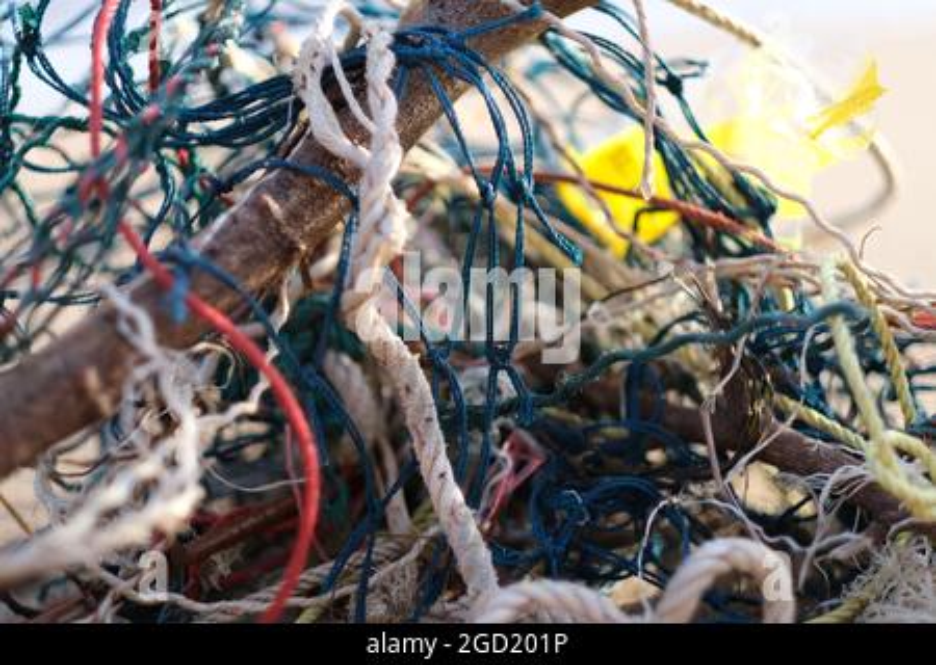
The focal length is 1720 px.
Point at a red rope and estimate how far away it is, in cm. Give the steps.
Location: (281, 402)
Endpoints: (123, 223), (306, 560)
Size in pixels = sqrt((306 - 123)^2 + (560 - 223)^2) = 383 px
Physical size ≈ 16.2 cm
Distance from the camera = focal length * physical size / size in pixels = 1720 * 16.2 / 383 = 72.8 cm
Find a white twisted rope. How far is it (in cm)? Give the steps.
Location: (670, 601)
Endpoints: (475, 614), (791, 576)
Size in pixels = sqrt((791 - 475)^2 + (614 - 576)^2) = 318 px
Physical size ≈ 13.7 cm
Distance from the camera = focal length * physical size / size in pixels = 1720 * 13.7 / 318 = 74.1 cm
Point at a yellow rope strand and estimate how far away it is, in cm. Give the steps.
Location: (885, 341)
Endpoints: (847, 260), (916, 420)
Size in pixels = sqrt((916 - 847)^2 + (420 - 260)^2) = 174 px
Physical size ≈ 8.6 cm
Distance from the camera = focal length * physical size / size in pixels = 1720 * 8.6 / 174 = 85.0 cm
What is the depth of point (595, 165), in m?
1.188
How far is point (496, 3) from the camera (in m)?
0.875
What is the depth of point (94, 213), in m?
0.775
